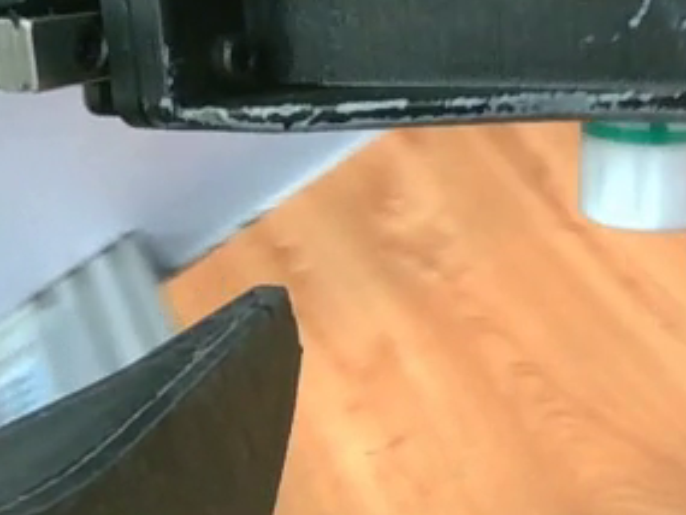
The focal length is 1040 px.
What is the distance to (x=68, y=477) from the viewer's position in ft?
0.290

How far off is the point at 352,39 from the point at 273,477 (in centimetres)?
6.0

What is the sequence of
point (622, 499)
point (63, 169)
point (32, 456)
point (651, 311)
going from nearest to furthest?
point (32, 456)
point (622, 499)
point (651, 311)
point (63, 169)

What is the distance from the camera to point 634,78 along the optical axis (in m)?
0.127

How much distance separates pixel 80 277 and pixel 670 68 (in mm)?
710

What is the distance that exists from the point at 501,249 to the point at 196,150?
25.3 centimetres

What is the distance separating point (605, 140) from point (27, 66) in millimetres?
76

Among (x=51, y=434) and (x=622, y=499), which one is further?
(x=622, y=499)

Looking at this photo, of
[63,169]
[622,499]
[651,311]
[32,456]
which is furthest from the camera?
[63,169]

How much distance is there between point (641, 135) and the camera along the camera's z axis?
0.447ft

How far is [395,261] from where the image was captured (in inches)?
26.61

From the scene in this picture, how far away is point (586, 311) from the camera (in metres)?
0.592

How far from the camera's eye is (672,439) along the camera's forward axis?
0.526 m

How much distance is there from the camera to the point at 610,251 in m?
0.605

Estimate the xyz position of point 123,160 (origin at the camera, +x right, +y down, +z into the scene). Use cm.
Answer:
(-14.9, -7.0, 75.6)

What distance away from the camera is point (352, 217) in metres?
0.714

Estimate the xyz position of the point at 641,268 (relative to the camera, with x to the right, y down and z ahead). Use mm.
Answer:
(176, 7, 589)

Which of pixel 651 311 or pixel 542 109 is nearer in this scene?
pixel 542 109

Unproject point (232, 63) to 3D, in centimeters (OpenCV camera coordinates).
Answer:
(-1.5, -2.7, 14.6)

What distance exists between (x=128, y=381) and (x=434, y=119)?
0.050m

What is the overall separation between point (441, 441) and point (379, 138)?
24.6 centimetres

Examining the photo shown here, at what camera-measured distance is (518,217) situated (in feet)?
2.133

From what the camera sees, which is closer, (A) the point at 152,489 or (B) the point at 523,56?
(A) the point at 152,489
